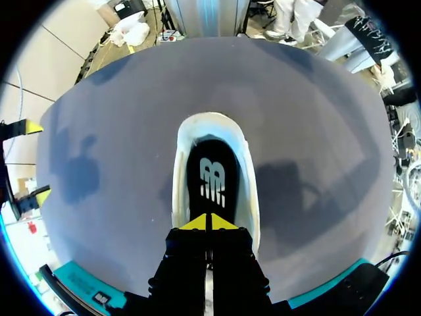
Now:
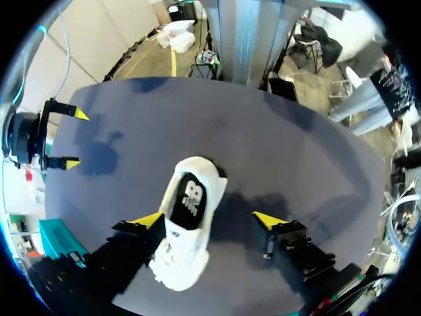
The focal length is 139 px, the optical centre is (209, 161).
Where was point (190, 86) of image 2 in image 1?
[160, 54]
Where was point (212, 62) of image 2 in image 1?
[174, 40]
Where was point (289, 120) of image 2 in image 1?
[288, 62]
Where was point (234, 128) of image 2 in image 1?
[231, 79]
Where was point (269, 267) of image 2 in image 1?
[317, 233]
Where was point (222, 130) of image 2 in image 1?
[217, 85]
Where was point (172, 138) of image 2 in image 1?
[156, 115]
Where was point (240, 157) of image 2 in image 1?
[251, 111]
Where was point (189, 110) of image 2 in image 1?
[167, 77]
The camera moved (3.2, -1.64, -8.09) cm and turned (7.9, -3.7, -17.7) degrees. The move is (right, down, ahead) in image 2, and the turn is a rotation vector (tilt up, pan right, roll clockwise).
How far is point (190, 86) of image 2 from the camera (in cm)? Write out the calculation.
Match in image 1: (160, 54)
Lens distortion: too large to triangulate
Depth by eye ≈ 33.3 cm
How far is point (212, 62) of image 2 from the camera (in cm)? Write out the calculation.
Match in image 1: (174, 40)
Lens distortion: too large to triangulate
Depth by eye ≈ 83.9 cm
